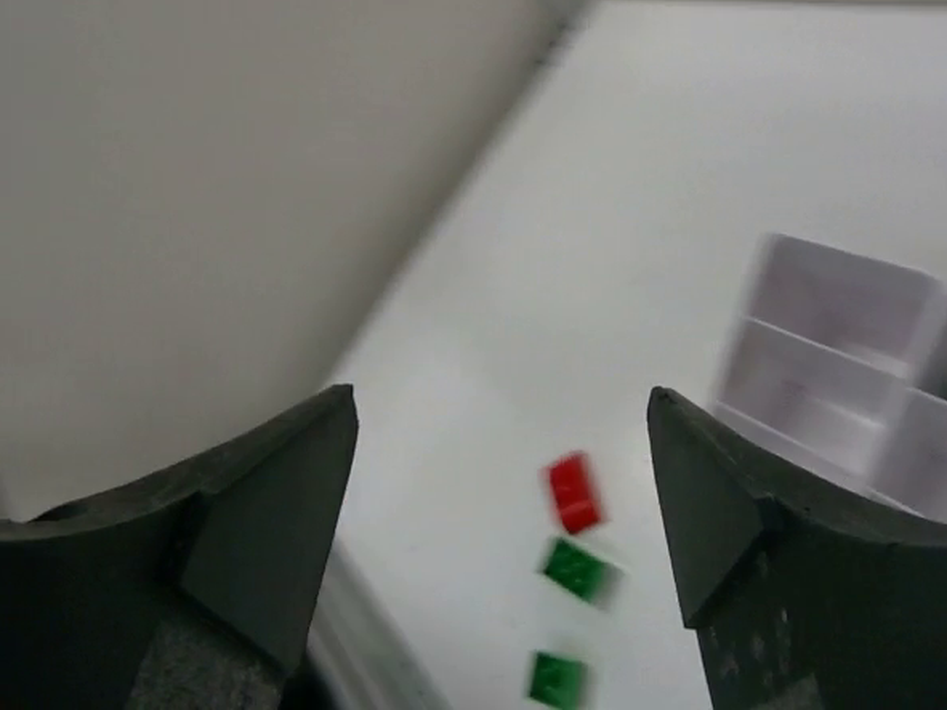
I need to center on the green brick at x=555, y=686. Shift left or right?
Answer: Right.
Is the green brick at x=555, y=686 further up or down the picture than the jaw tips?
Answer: Down.
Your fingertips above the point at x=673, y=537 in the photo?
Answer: Yes.
